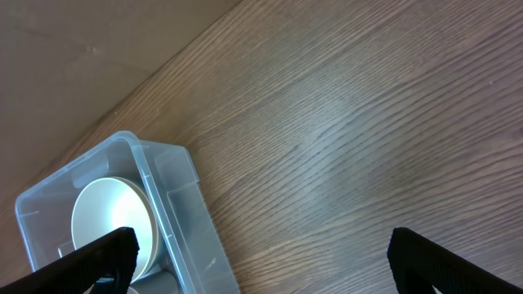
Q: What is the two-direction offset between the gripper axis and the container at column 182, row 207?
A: 12.2cm left, then 18.8cm down
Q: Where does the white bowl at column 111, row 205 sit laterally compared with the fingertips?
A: 24.8cm left
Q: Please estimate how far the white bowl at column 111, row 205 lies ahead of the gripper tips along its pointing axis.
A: 28.4cm
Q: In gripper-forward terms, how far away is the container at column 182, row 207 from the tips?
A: 26.5cm
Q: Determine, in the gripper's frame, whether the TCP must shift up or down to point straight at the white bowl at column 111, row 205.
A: down
